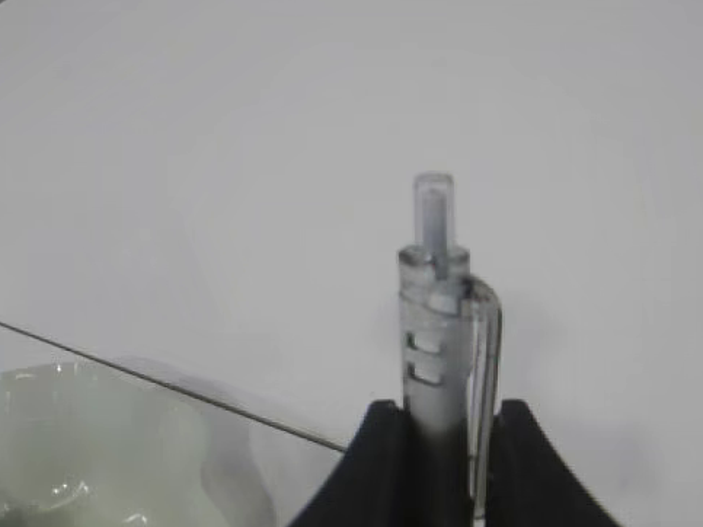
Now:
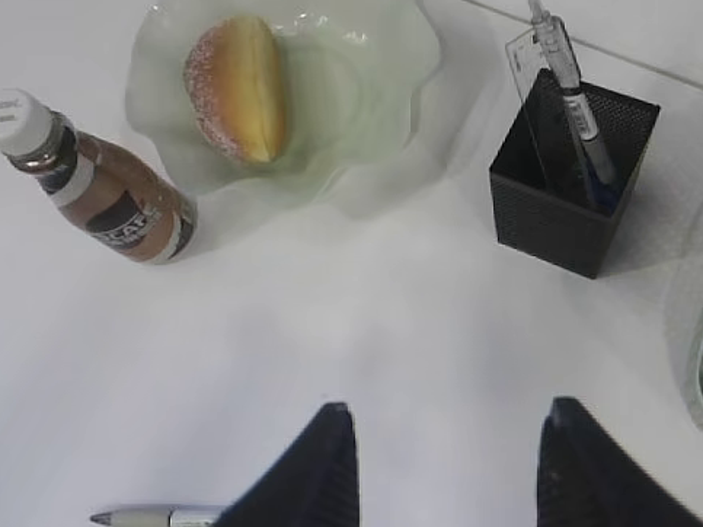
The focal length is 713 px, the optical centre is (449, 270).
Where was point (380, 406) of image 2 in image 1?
out of view
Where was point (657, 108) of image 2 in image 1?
out of view
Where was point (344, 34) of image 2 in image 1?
[114, 510]
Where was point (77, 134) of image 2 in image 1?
out of view
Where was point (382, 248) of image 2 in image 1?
out of view
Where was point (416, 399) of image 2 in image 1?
out of view
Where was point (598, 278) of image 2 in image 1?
out of view
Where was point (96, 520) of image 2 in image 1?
out of view
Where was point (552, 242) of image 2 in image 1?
out of view
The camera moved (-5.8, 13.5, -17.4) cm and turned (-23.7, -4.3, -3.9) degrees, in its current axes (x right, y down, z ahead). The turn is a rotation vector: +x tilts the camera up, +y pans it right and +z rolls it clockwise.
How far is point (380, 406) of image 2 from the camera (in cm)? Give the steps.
In image 1: out of view, so can't triangulate
Depth ≈ 46.3 cm
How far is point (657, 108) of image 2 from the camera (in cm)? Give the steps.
In image 1: out of view, so can't triangulate
Depth ≈ 38.9 cm
